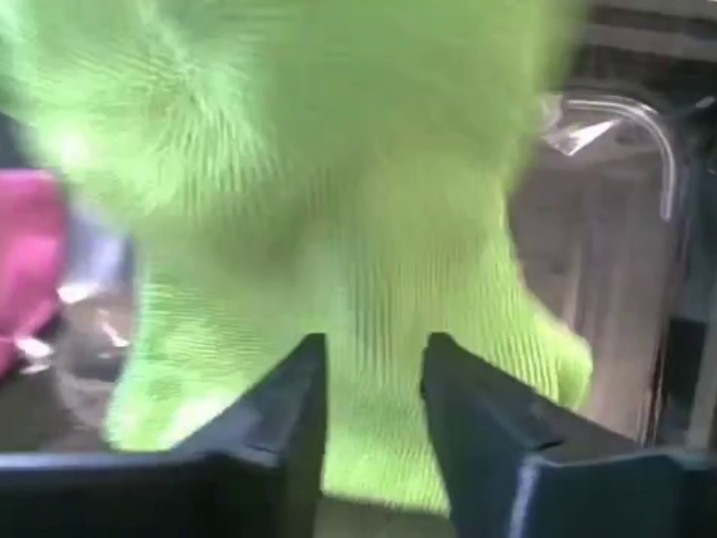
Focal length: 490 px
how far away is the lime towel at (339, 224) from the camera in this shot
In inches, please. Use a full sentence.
In camera coordinates, the lime towel at (339, 224) has a depth of 5.1 inches.
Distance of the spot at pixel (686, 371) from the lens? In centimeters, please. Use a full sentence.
The distance between the lens and the spot at pixel (686, 371) is 17.7 centimeters.
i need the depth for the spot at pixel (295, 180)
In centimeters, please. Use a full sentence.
Along the camera's viewing axis, the spot at pixel (295, 180) is 12.2 centimeters out.
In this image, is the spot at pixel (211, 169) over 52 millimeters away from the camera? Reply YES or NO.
YES
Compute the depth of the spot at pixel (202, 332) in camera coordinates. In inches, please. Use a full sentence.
Measured from the camera, the spot at pixel (202, 332) is 6.1 inches away.
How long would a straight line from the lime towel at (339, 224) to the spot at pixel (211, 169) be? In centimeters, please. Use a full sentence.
A straight line from the lime towel at (339, 224) to the spot at pixel (211, 169) would be 3.6 centimeters long.
